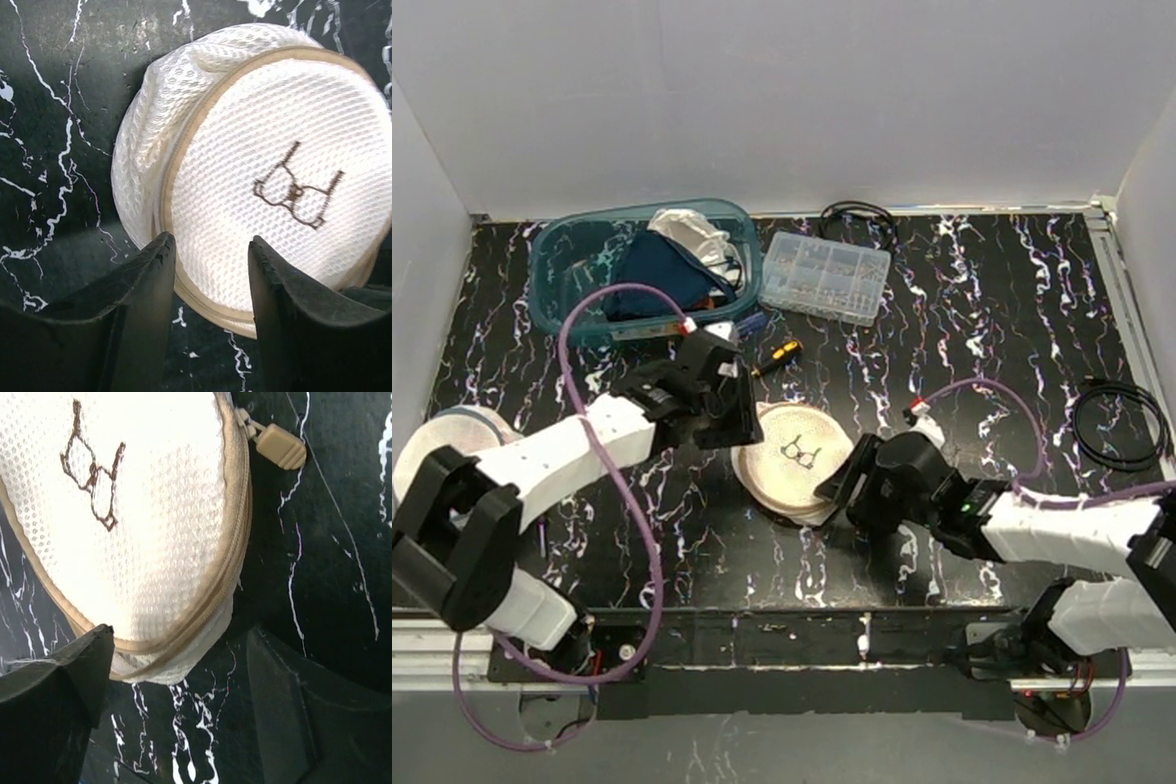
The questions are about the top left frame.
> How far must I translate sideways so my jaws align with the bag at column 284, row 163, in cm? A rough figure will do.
right by 4
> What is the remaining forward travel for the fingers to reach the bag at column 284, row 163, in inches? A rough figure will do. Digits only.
2
